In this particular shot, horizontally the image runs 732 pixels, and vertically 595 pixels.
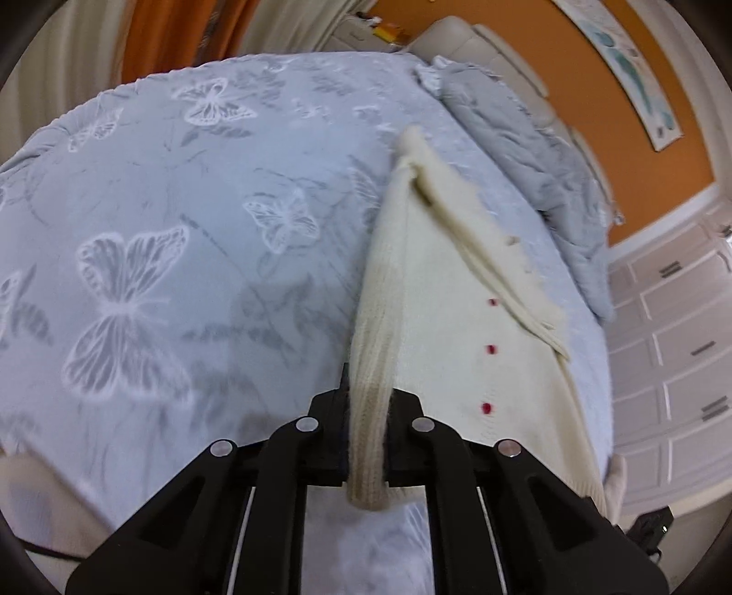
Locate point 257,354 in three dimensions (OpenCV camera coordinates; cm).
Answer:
(-7.4, 3.9, 18.2)

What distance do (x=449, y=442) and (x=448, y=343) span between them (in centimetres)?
21.5

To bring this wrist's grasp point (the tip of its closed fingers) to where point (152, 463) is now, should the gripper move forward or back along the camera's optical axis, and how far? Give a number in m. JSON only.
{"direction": "back", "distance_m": 0.020}

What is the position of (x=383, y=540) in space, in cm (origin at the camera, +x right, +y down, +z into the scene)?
(1.5, 20.1, 16.9)

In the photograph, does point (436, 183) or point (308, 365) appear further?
point (436, 183)

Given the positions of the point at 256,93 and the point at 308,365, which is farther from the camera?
the point at 256,93

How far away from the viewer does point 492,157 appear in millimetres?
823

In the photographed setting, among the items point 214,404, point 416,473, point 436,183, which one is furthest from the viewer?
point 436,183

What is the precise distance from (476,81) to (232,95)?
1172mm

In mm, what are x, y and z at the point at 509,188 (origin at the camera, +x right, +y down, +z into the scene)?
(480, -363, 800)

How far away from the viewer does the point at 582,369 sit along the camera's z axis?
636 millimetres

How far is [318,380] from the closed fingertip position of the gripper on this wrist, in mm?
82

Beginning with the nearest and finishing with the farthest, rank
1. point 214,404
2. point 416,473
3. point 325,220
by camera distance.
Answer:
point 416,473
point 214,404
point 325,220

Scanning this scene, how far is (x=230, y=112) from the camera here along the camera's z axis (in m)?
0.243

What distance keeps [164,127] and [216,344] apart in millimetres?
226

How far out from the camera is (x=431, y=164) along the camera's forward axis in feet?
1.345

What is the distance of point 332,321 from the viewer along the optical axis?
0.226 metres

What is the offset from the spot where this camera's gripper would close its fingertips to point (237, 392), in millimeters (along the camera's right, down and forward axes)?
(-83, 27, 33)

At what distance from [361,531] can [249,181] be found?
1.027ft

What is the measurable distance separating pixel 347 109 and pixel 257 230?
0.310 metres

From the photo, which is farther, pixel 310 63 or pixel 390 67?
pixel 390 67

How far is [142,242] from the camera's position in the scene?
0.155 metres

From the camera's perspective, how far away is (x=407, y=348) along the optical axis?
241mm

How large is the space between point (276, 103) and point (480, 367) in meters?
0.413

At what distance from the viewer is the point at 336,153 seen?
317 mm

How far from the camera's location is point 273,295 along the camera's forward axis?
205mm

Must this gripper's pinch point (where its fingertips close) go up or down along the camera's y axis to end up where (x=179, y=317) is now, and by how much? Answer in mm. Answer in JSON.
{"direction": "up", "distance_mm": 22}
